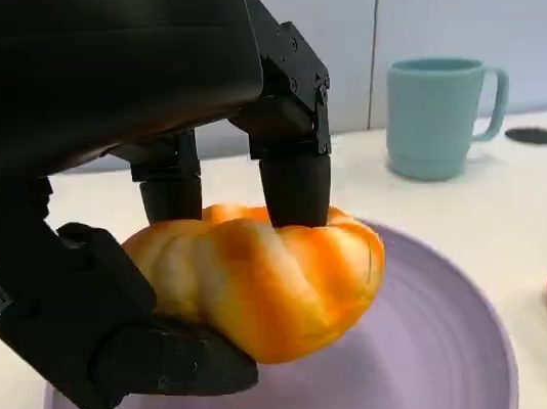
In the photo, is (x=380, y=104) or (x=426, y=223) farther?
(x=380, y=104)

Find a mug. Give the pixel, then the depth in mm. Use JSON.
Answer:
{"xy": [437, 118], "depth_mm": 326}

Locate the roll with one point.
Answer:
[263,277]

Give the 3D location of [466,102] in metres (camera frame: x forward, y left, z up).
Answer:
(0.319, -0.153, 0.081)

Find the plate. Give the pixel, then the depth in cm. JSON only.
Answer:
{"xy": [427, 365], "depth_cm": 18.4}

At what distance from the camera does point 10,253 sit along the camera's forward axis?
0.237 feet

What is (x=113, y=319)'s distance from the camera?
84mm

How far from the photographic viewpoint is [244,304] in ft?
0.35

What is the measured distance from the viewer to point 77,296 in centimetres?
8.0

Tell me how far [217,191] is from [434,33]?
0.30 meters

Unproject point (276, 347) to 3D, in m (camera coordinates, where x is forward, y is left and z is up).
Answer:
(0.111, -0.001, -0.039)

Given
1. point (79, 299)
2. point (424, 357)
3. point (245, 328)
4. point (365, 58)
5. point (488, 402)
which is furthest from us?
point (365, 58)

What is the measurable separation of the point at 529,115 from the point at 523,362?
0.42m

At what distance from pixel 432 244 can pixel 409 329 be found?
0.09 m

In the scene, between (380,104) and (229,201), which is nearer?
(229,201)

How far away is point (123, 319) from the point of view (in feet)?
0.28

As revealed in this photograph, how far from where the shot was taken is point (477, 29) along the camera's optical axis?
449 millimetres

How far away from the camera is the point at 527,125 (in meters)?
0.47

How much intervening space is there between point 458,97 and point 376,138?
0.15m

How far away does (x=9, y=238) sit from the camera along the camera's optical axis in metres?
0.07
